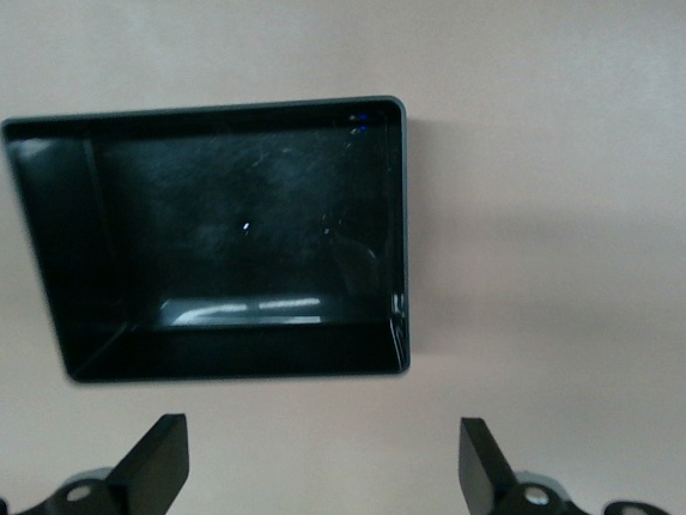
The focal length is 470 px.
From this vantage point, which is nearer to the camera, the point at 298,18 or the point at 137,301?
the point at 298,18

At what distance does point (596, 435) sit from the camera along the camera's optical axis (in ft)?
1.77

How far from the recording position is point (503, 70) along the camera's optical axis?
0.43 meters

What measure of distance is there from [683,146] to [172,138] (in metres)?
0.51

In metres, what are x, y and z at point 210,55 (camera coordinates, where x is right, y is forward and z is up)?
(-0.127, 0.446, 0.193)

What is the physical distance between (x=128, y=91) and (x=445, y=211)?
0.34m

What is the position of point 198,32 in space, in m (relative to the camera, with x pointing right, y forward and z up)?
(-0.137, 0.441, 0.212)

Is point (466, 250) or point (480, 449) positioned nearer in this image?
point (480, 449)

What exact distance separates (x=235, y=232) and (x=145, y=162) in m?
0.11

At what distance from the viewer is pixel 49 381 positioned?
1.838ft

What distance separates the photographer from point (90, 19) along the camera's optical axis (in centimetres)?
44.4

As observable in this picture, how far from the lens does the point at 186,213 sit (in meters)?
0.49

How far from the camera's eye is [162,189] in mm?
486

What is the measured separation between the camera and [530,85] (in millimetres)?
437

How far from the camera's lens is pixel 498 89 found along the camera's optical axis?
440 mm

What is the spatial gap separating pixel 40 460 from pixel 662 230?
0.78 meters

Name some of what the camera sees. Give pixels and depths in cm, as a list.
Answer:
- black box (402, 224): 38.6 cm

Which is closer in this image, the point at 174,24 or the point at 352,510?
the point at 174,24
